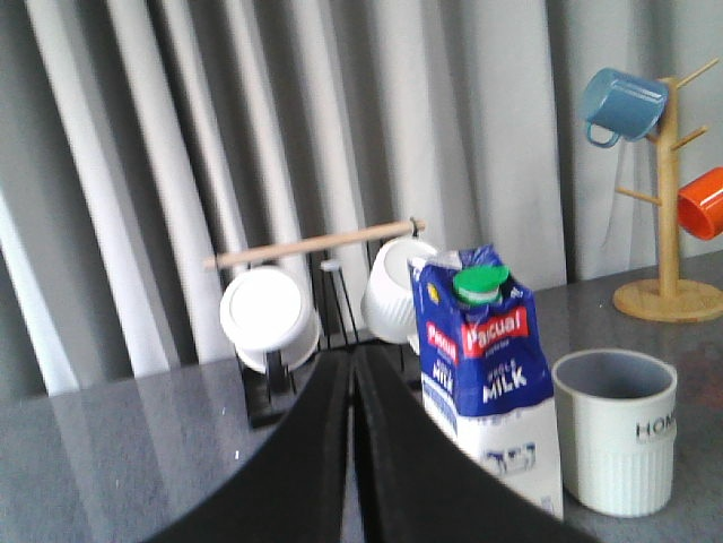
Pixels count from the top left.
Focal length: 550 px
If this photo were printed on thin paper, held up to a light and viewed from the back, on which side would the green cap at pixel (476, 283) be: left or right?
Answer:
Left.
In a horizontally flipped copy of this photo, is the cup to the right or left of the green cap at pixel (476, 283)?
Answer:
Left.
In pixel coordinates with the origin at the top-left and y increasing downward, which has the smaller y value: the green cap at pixel (476, 283) or the cup?
Answer:
The green cap.
If this image were a map with north pointing down, which of the green cap at pixel (476, 283) or the cup would lie further north?
Answer:
The cup.
Compared with panning right, does panning the camera left carry less or more chance of the cup blocking the middle of the view?
Answer:
Less.
